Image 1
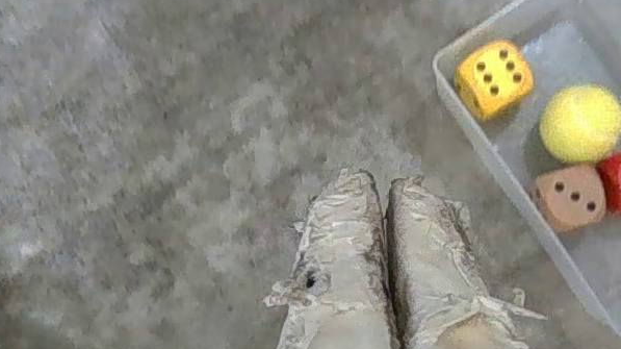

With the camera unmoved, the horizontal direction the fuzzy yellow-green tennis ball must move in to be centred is left.
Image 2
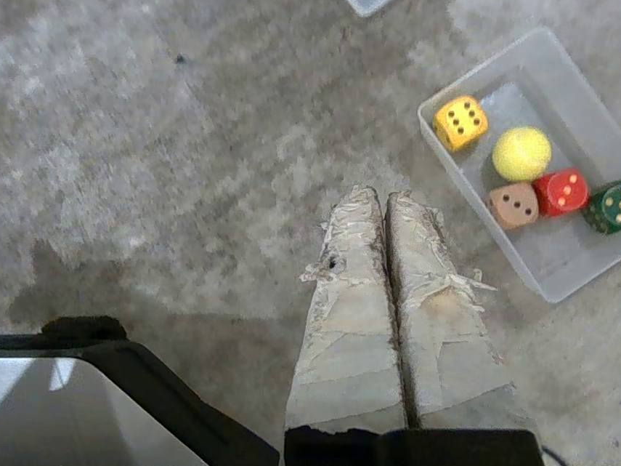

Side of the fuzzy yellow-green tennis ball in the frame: right.
